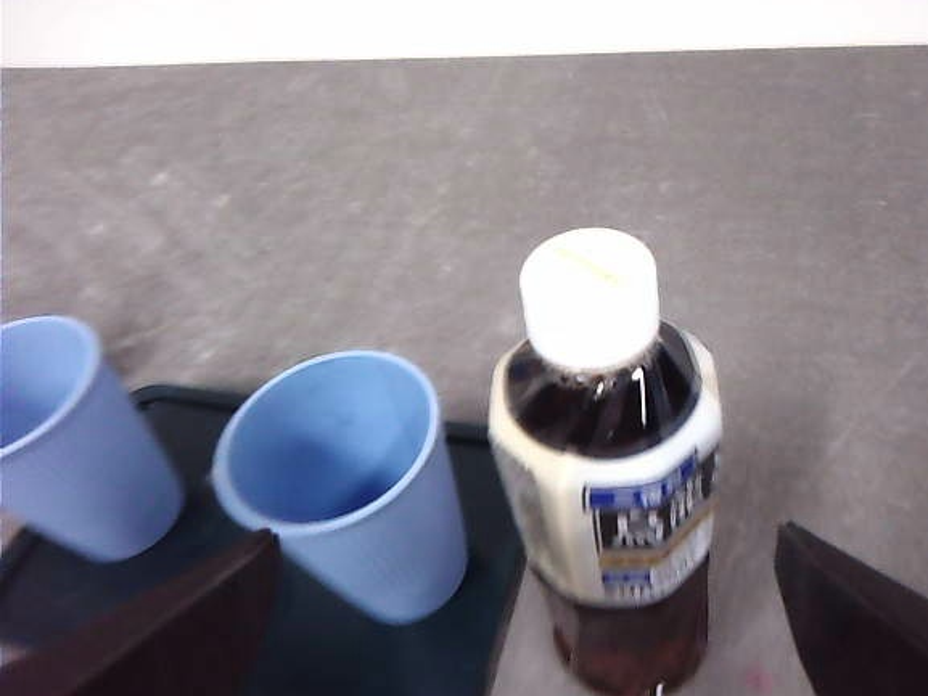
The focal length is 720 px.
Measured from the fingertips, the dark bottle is 52 millimetres away.
